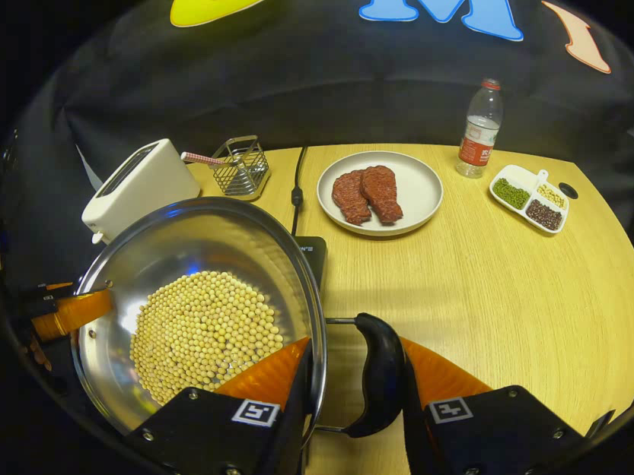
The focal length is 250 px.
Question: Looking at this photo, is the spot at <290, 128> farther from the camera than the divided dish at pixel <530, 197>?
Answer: Yes

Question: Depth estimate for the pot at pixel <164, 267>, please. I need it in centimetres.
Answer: About 24.6 centimetres from the camera.

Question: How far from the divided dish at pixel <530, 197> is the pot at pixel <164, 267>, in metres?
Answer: That's roughly 0.582 metres.

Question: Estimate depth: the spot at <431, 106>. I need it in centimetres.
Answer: Around 40.8 centimetres.

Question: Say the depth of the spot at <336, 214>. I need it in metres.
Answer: Roughly 0.385 metres.

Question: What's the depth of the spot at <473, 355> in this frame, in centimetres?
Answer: About 21.2 centimetres.

